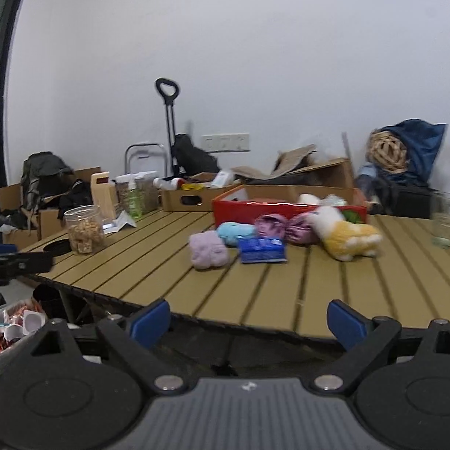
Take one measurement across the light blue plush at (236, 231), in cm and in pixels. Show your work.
Physical size ≈ 4.5 cm
Edge pixels: (236, 222), (236, 246)
Size in pixels = 246 − 222 = 24 px
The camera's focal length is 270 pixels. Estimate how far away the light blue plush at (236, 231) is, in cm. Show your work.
Distance = focal length × physical size / size in pixels = 270 × 4.5 / 24 = 50.6 cm
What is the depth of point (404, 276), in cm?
36.9
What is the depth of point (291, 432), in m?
0.040
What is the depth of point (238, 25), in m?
1.075
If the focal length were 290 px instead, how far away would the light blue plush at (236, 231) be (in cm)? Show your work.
Distance = focal length × physical size / size in pixels = 290 × 4.5 / 24 = 54.4 cm
